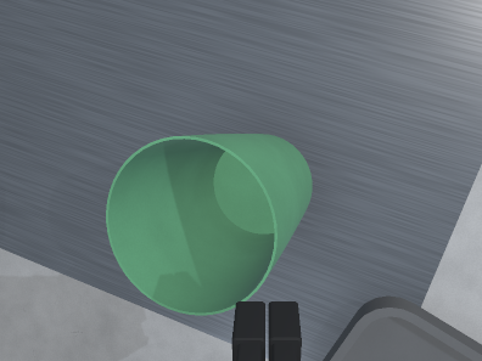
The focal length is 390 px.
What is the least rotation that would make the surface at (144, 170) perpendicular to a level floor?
about 1°

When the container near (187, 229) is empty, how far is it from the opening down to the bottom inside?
about 0.101 m

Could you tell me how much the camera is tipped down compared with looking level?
about 70°

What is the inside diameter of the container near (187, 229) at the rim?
about 0.066 m

